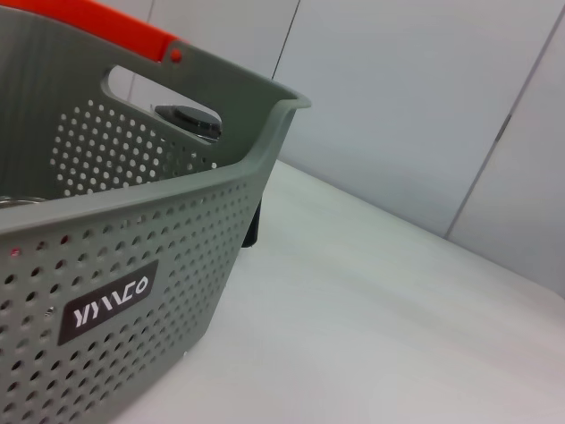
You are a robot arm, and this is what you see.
1. How much more distant than the spot at (152, 357) is the spot at (121, 172)?
A: 5.3 inches B: 10.8 inches C: 2.6 inches D: 1.3 inches
A
2. How much more distant than the spot at (245, 170) is the spot at (278, 20)?
A: 11.2 inches B: 24.5 inches C: 16.6 inches D: 36.2 inches
B
3. How much more distant than the spot at (256, 199) is the spot at (553, 275)?
A: 18.2 inches B: 61.4 inches C: 33.4 inches D: 9.9 inches
A
4. Quick one: depth of the spot at (78, 45)?
A: 10.1 inches B: 17.1 inches C: 6.0 inches D: 3.5 inches
B
5. How far apart, point to point, are the spot at (553, 275) and the spot at (152, 357)?
A: 6.5 inches B: 13.3 inches C: 56.0 inches D: 27.3 inches
D
6. If you stretched a string from the spot at (245, 170) straight to the spot at (121, 172), how long would it be?
A: 7.4 inches B: 3.6 inches
A
